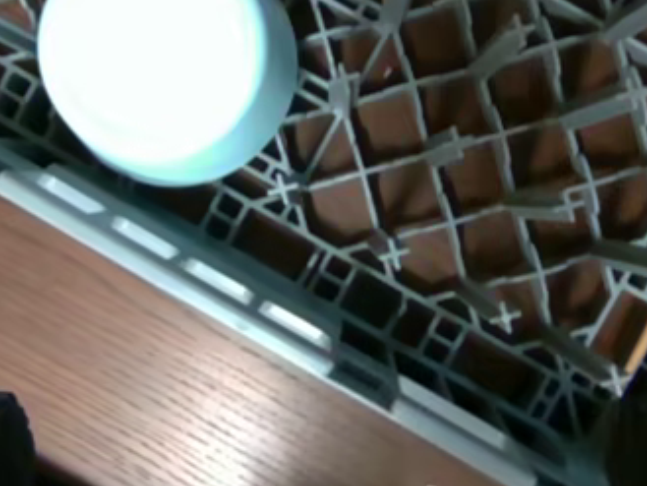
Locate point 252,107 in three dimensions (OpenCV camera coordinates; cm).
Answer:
(-3.0, -5.8, 27.0)

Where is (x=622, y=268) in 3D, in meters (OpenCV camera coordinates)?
(0.148, 0.012, 0.320)

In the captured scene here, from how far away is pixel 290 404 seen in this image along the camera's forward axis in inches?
14.34

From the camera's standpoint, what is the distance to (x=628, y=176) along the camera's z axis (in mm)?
343

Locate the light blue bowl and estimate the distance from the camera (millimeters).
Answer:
(166, 54), 260 millimeters

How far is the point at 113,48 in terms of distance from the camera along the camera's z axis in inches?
10.21

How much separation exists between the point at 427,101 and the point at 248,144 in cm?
11.0

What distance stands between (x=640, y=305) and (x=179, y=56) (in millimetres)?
273

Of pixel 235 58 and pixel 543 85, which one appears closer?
pixel 235 58

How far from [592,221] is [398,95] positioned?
4.88 inches

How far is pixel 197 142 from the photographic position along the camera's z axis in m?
0.268

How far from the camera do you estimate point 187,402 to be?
366 mm

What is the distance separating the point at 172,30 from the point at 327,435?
9.13 inches

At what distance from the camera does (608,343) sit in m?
0.353

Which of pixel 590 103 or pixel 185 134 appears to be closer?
pixel 185 134

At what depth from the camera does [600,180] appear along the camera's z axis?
1.118 ft

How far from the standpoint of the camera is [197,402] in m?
0.366

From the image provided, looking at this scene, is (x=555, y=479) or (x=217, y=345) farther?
(x=217, y=345)
